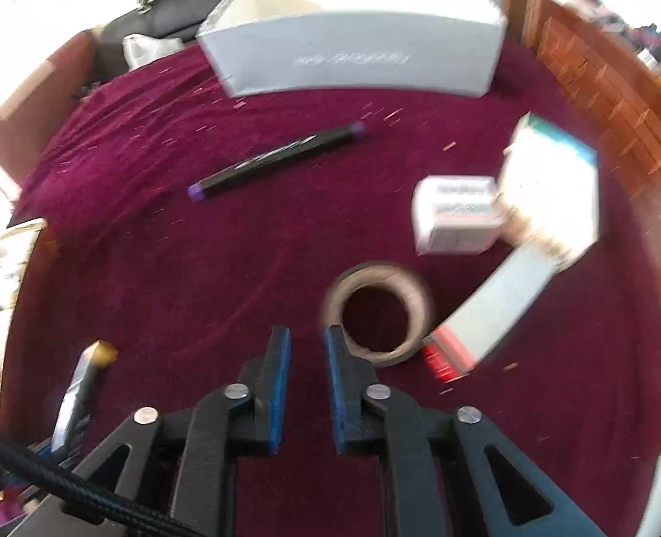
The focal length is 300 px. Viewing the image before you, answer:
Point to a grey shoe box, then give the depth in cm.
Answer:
[355,52], 21.9 cm

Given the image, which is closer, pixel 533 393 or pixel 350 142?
pixel 533 393

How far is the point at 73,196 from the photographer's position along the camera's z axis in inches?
10.36

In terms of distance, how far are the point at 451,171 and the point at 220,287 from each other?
191 mm

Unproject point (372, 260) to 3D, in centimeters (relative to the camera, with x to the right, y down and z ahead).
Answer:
(2.6, -0.5, 18.4)

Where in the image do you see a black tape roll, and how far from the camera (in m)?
[377,314], 0.169 m

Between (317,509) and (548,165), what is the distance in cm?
25.7

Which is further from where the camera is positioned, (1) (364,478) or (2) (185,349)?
(2) (185,349)

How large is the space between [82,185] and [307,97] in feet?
0.993

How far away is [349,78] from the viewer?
25.4cm

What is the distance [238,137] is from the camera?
0.252 metres

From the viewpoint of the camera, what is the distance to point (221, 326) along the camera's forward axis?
175 millimetres

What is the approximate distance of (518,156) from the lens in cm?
16.5

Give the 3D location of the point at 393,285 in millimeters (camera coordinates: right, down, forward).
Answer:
(36, 10, 167)

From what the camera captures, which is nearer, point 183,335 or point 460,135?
point 183,335

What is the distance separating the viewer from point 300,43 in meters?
0.213

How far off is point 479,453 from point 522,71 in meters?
0.427

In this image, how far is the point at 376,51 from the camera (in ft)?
0.708

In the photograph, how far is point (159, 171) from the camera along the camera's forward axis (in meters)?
0.248
